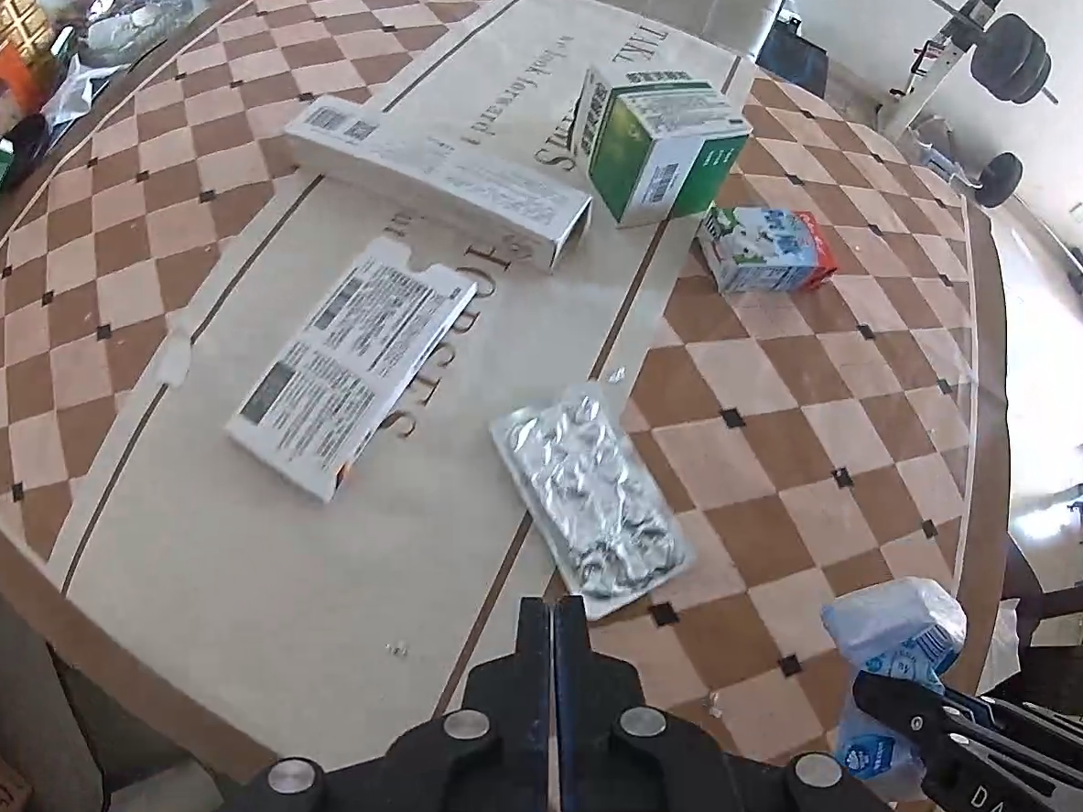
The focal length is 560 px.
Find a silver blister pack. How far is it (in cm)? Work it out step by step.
Pixel: (592, 515)
Edges: (545, 407), (644, 595)
Apparent size = sqrt((644 - 545)**2 + (595 - 407)**2) = 212 px
True size ~ 11.3 cm
Depth = focal length * true size / apparent size = 560 * 11.3 / 212 = 29.8 cm
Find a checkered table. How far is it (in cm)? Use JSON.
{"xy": [816, 428], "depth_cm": 33.0}
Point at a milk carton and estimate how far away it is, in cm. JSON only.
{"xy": [766, 263], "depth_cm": 32.7}
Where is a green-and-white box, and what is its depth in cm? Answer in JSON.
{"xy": [655, 148], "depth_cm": 28.8}
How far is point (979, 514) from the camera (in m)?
0.334
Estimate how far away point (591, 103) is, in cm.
31.1
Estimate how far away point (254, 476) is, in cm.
27.4
